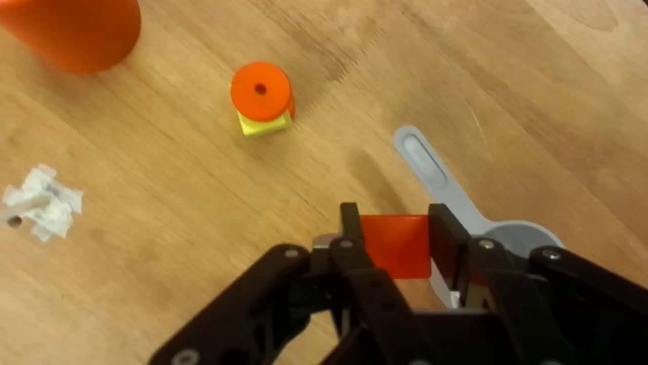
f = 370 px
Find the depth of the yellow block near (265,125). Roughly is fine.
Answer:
0.24 m
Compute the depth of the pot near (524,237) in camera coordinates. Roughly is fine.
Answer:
0.25 m
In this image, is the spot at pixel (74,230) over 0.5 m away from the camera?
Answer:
no
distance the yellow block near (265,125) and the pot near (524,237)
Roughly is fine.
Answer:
0.19 m
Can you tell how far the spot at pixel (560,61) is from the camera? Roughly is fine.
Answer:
0.30 m
